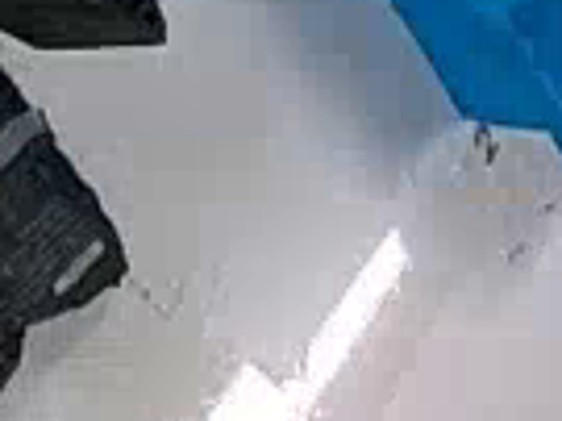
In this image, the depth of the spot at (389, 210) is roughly 0.406 meters.
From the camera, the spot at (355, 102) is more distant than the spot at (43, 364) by 0.093 meters.
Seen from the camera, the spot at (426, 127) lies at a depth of 0.427 meters.
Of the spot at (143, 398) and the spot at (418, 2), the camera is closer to the spot at (143, 398).
